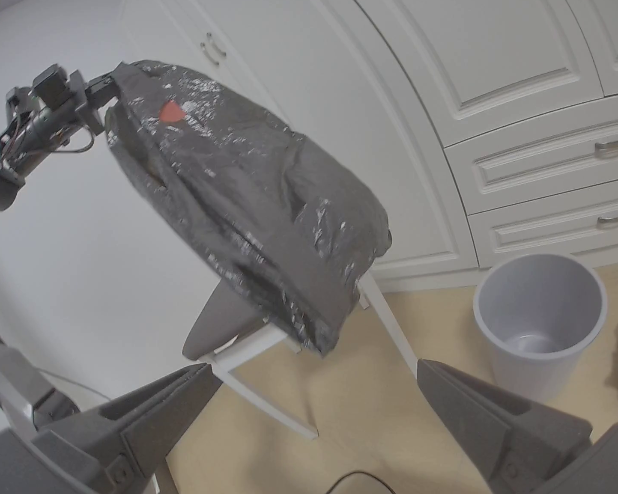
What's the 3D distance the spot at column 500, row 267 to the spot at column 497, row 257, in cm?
22.4 centimetres.
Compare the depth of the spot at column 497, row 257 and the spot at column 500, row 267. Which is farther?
The spot at column 497, row 257.
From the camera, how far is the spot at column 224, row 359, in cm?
36.6 centimetres.
